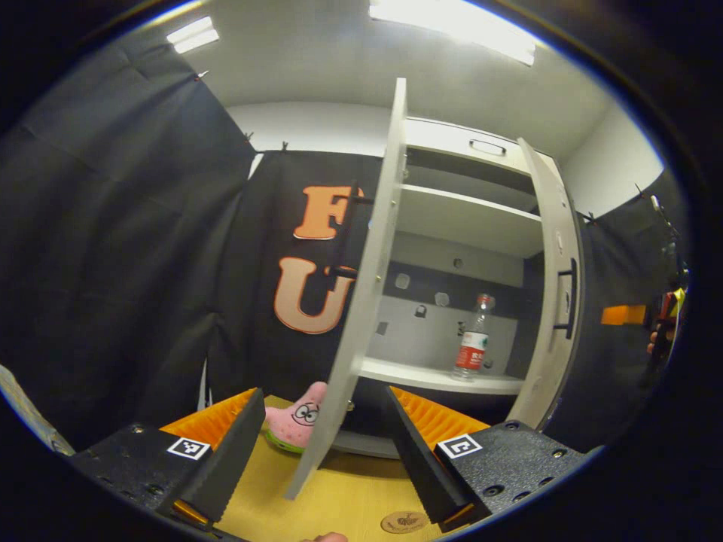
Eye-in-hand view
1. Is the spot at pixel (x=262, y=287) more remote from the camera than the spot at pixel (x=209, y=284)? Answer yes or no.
Yes
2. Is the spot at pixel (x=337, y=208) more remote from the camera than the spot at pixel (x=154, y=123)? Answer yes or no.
Yes
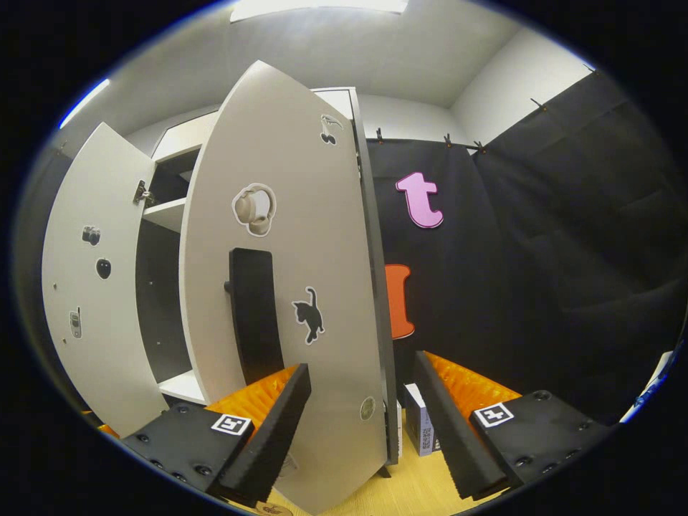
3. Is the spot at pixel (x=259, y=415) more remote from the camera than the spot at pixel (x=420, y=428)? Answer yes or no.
No
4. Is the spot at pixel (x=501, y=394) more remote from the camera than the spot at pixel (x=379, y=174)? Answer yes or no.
No
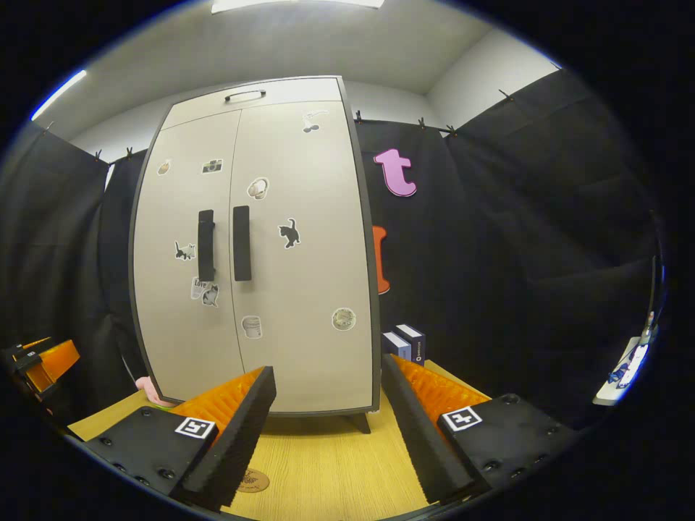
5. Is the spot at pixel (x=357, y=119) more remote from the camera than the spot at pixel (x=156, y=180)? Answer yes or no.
Yes
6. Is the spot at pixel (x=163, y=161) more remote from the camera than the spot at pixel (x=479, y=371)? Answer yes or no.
No
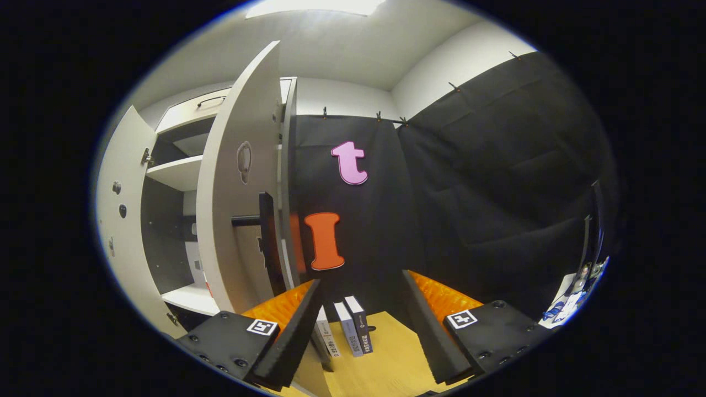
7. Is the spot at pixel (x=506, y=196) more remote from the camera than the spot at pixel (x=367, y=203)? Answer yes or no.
No
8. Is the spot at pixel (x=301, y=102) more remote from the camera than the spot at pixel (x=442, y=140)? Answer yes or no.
Yes
